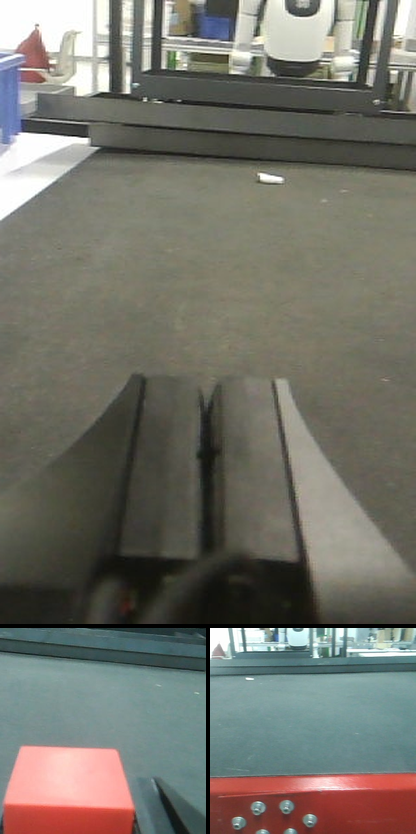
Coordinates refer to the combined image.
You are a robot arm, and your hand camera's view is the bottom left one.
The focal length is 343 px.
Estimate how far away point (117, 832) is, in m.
0.094
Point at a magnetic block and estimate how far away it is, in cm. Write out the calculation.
Location: (68, 821)
Endpoints: (3, 816), (134, 816)
Apparent span = 134 - 3 = 131 px
Real span ~ 3.8 cm
Distance = focal length * real span / apparent span = 343 * 3.8 / 131 = 9.9 cm
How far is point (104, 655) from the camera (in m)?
1.072
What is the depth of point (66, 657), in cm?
107.5
